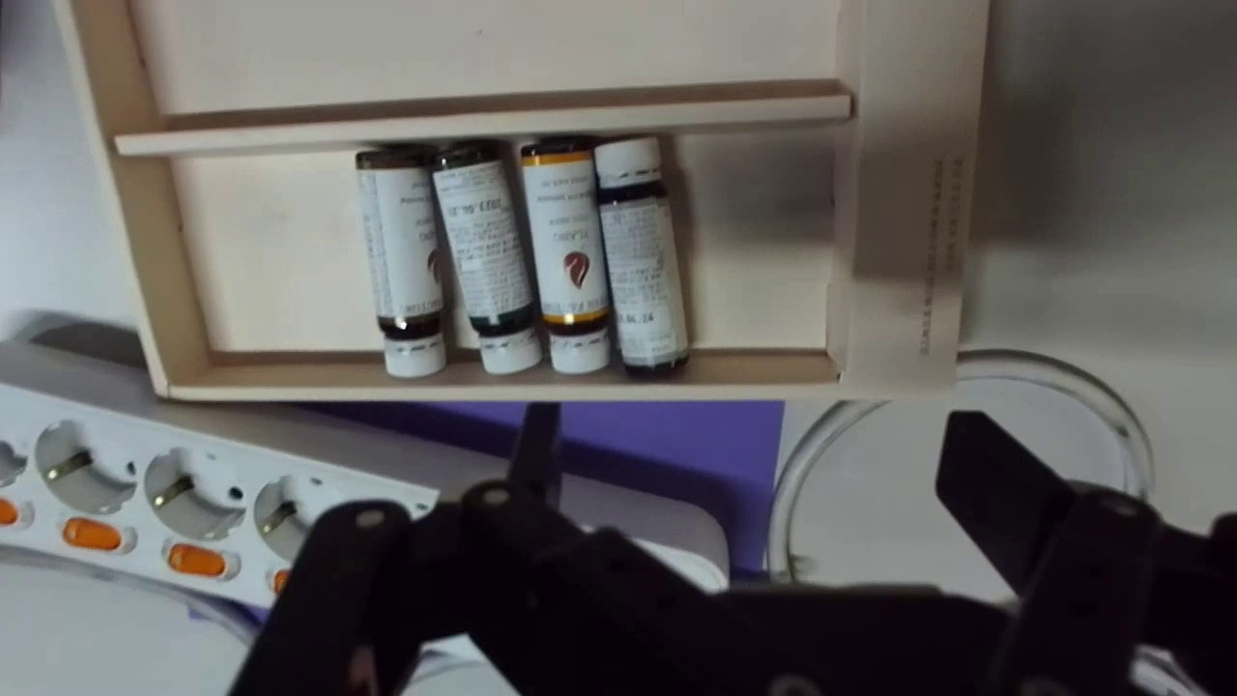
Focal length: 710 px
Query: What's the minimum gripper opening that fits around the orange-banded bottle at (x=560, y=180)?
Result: 23 mm
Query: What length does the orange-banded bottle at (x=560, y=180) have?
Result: 80 mm
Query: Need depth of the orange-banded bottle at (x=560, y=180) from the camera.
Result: 231 mm
